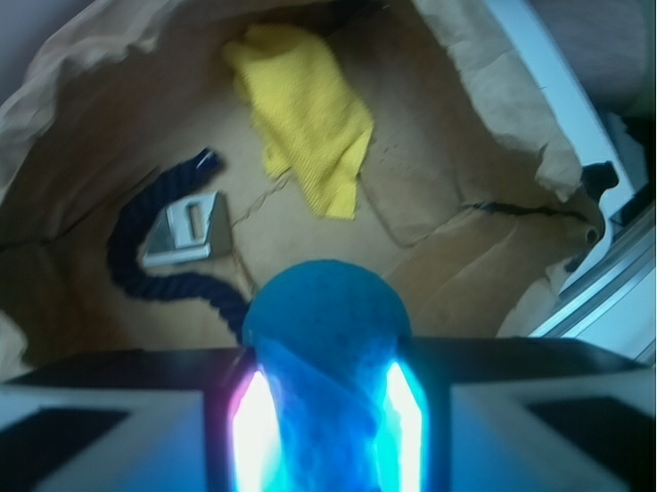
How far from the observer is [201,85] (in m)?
0.22

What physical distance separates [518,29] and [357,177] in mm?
171

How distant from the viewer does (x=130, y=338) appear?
0.24m

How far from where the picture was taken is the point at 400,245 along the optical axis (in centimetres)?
24.4

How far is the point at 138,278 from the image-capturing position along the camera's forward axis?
237 mm

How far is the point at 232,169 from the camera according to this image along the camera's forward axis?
24.3 centimetres

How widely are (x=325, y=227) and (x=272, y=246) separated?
4.1cm

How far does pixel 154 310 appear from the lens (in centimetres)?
24.2

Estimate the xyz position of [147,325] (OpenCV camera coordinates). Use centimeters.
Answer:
(-12.0, 5.4, 24.2)

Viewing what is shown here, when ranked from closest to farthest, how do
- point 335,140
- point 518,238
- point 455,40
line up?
point 455,40 → point 518,238 → point 335,140

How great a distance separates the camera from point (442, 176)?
0.777 ft

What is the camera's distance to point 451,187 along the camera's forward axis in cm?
23.7

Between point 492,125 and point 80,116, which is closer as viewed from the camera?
point 492,125

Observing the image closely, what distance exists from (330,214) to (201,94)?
0.395 ft

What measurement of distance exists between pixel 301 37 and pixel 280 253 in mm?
140

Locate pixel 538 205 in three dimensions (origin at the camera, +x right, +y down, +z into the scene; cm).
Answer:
(11.3, -2.3, 16.3)

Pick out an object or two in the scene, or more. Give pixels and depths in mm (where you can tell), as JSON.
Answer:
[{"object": "blue ball", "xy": [326, 318]}, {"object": "yellow cloth", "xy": [303, 118], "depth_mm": 200}]
